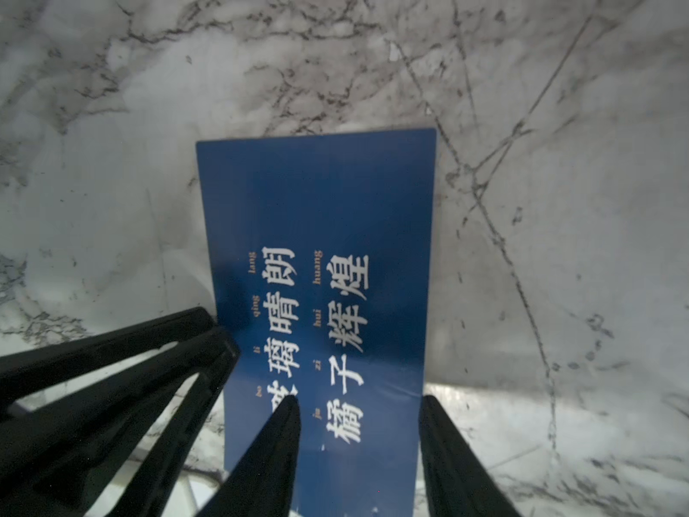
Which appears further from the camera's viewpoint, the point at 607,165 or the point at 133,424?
the point at 133,424

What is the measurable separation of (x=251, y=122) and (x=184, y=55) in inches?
1.43

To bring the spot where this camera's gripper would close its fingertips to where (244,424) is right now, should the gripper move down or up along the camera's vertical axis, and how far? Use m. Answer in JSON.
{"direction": "down", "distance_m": 0.026}

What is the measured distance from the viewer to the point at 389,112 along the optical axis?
0.292 ft

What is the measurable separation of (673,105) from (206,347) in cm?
15.7

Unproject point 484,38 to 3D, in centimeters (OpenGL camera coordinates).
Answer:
(3.9, 5.6, -7.6)

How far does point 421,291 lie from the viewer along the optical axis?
0.097m

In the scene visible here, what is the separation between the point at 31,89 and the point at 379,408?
0.213 m

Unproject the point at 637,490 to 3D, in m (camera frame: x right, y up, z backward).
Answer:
(0.093, -0.068, -0.088)

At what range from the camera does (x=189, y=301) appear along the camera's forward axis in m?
0.139

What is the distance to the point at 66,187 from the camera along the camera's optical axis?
0.153m

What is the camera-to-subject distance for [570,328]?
8.4 centimetres

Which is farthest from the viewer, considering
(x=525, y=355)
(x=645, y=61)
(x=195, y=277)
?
(x=195, y=277)

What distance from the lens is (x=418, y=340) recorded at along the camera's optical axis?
0.333 ft

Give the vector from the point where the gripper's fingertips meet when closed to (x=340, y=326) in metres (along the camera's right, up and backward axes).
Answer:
(-0.007, 0.024, -0.016)

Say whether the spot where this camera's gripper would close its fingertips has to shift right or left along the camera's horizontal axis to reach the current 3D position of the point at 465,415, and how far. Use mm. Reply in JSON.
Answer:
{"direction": "right", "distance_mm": 38}

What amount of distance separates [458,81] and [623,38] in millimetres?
38

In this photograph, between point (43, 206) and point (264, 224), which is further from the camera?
point (43, 206)

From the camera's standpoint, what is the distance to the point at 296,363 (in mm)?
124

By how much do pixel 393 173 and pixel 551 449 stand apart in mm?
101

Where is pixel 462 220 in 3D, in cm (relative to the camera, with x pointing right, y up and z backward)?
(3.7, 1.1, -8.9)

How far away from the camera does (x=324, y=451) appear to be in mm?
129

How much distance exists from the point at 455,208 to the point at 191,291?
11.9 centimetres

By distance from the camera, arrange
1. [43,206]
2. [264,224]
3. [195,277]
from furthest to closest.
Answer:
1. [43,206]
2. [195,277]
3. [264,224]

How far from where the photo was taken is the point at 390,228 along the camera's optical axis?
3.79 inches

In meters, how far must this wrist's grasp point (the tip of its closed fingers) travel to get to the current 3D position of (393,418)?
0.023
